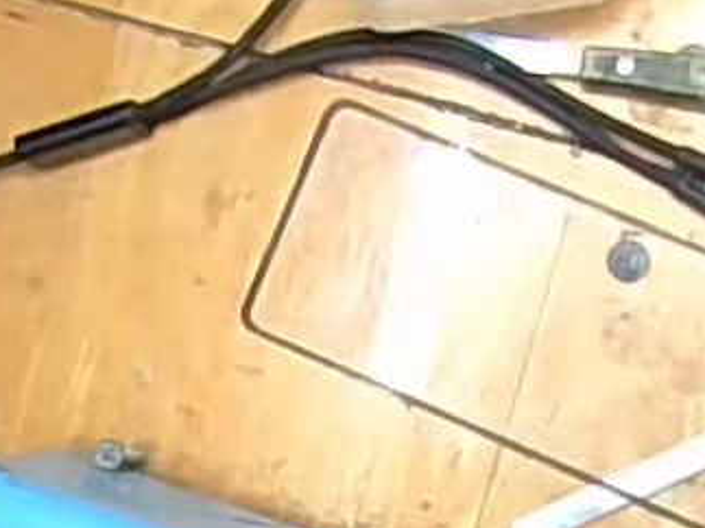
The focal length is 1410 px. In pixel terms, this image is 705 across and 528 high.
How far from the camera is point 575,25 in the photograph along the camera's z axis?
1.274 ft

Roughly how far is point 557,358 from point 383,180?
0.07m

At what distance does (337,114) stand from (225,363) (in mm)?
77

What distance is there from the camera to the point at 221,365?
40.6 cm

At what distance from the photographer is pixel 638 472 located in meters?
0.38

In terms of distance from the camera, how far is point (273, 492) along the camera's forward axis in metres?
0.40

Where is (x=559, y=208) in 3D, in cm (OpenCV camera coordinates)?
(5.7, -1.6, 38.8)

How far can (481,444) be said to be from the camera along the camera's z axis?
0.39 meters

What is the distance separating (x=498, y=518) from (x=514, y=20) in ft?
0.45

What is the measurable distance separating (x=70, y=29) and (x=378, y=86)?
9.1 cm

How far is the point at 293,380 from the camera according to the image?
401 millimetres

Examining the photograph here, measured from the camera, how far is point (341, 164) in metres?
0.40

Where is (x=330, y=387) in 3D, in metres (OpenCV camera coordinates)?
(-0.006, 0.035, 0.398)

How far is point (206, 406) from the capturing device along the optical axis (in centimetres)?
40.5

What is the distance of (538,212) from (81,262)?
0.13m

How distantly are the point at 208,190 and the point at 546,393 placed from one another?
113 millimetres

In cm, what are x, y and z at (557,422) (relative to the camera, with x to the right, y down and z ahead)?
(5.7, 4.4, 38.5)

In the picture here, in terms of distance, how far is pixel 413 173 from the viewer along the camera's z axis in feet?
1.30
